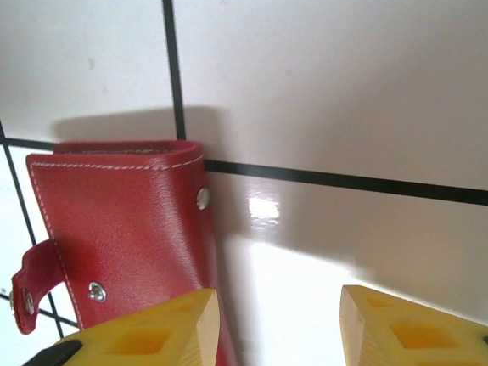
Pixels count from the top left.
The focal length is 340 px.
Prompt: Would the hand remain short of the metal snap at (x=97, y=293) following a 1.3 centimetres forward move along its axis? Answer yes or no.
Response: Yes.

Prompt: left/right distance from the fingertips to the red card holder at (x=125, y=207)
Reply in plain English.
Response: It comes to 4.9 centimetres to the left.

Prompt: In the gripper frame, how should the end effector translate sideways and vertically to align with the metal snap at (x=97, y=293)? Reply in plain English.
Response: Go 7.1 centimetres to the left and 2.6 centimetres down.

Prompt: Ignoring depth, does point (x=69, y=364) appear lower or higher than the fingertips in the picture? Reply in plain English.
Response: Point (x=69, y=364) is lower in the picture.

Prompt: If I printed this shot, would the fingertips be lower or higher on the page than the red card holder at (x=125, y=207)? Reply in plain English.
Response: In the shot, the fingertips appear lower than the red card holder at (x=125, y=207).

